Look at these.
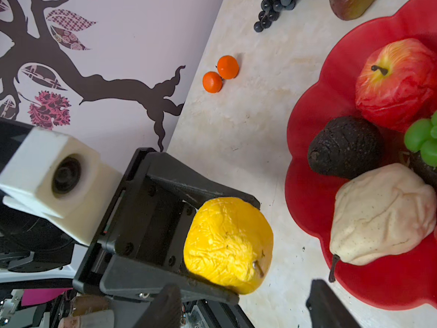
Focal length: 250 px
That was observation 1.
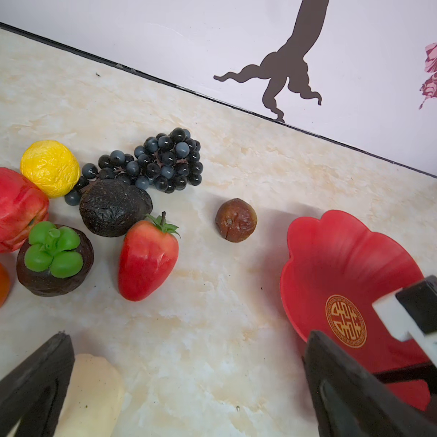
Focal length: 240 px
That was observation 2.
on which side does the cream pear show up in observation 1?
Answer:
right
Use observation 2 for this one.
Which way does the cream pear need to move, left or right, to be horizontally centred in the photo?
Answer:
right
